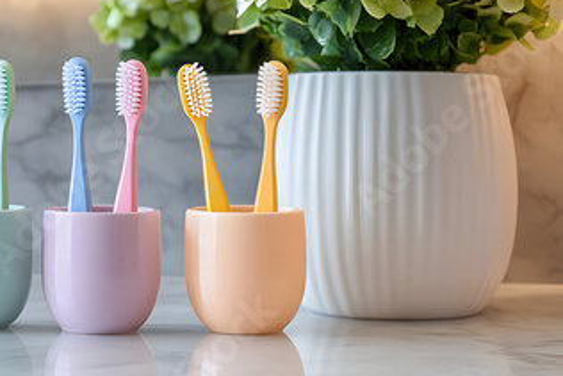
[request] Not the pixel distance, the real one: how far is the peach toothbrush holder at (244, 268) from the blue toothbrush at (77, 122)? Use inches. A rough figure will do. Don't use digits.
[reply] Six inches
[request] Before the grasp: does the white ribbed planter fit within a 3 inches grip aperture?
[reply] No
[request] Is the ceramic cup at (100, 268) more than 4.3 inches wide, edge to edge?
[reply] No
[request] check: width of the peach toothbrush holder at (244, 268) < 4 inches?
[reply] Yes
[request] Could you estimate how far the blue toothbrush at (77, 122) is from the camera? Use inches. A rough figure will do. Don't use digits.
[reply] Forty-two inches
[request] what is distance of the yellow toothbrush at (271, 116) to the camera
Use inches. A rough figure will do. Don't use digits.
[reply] Forty-two inches
